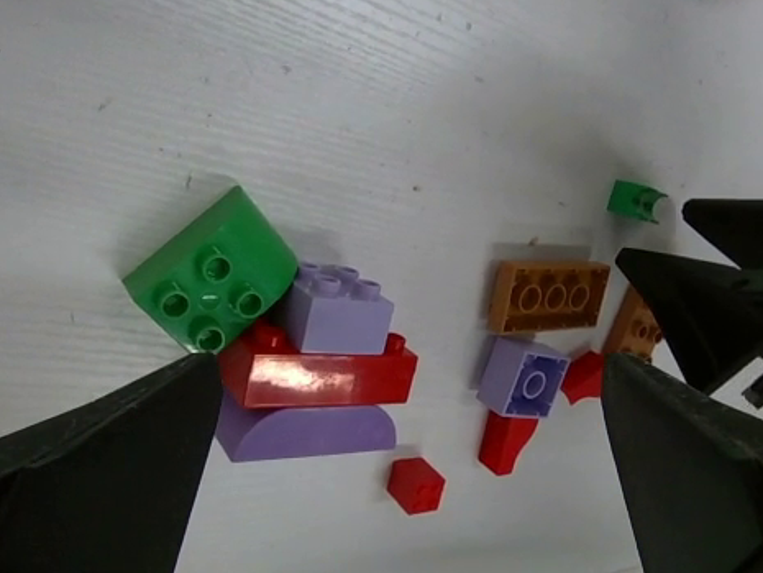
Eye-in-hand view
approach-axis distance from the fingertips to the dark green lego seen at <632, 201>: 14.6 centimetres
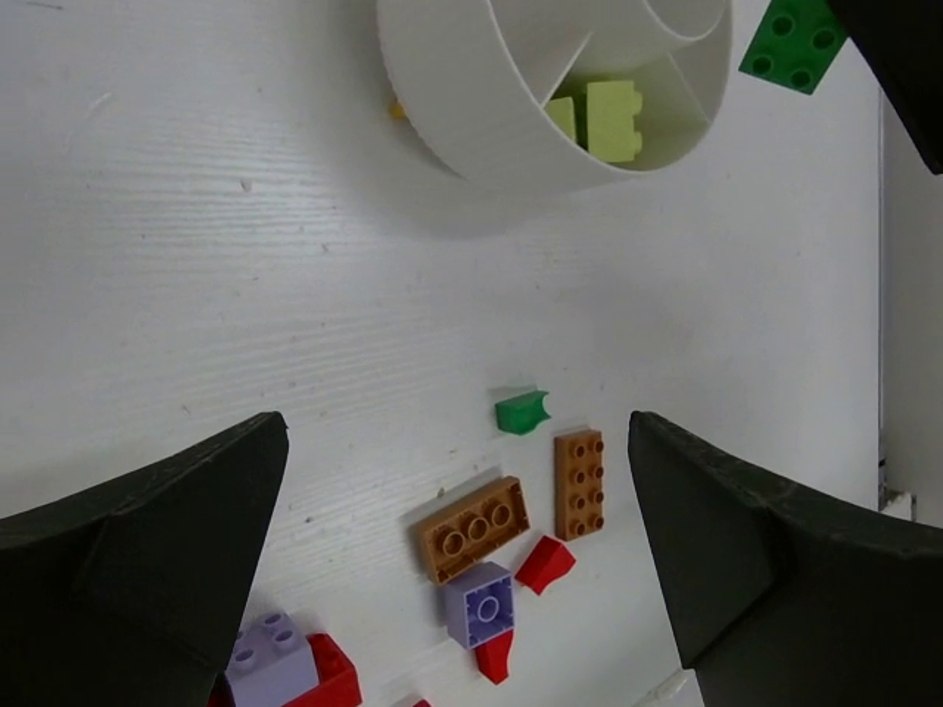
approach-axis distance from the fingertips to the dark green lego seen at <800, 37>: 15.0 centimetres
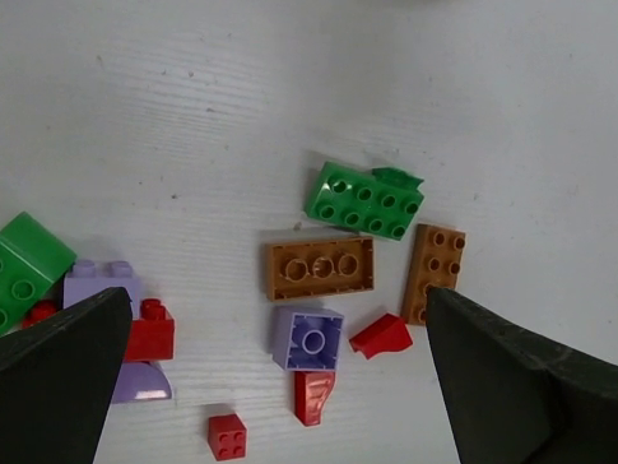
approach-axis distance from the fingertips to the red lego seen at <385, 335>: 6.2 centimetres
